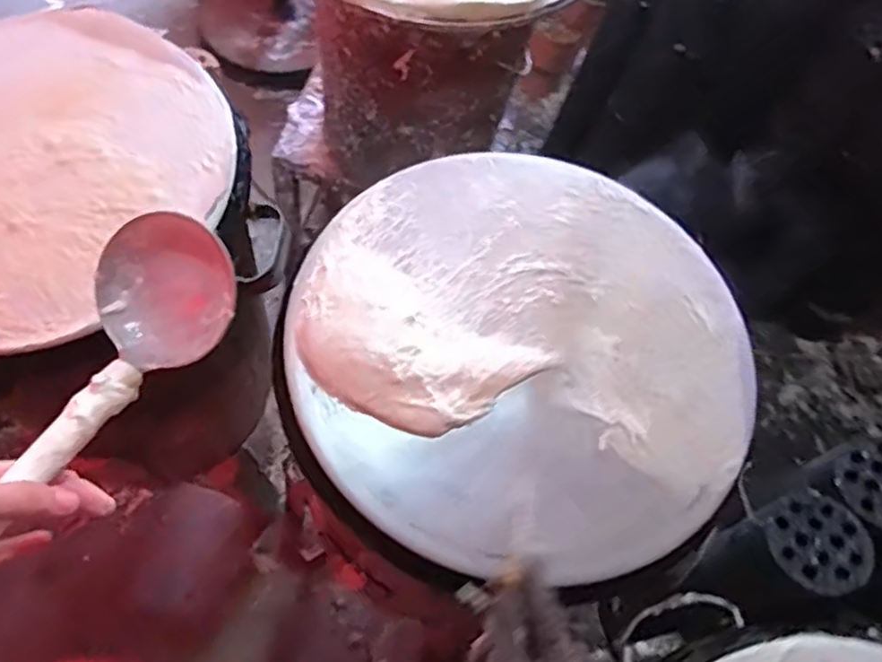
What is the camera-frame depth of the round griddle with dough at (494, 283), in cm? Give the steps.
Edge pixels: (275, 377), (756, 377)
True size parallel to the image plane ≈ 39.5 cm
Size in the image = 756 − 275 = 481 px
Focal length ≈ 710 px
Depth = focal length × true size ÷ size in the image = 710 × 39.5 ÷ 481 = 58.3 cm
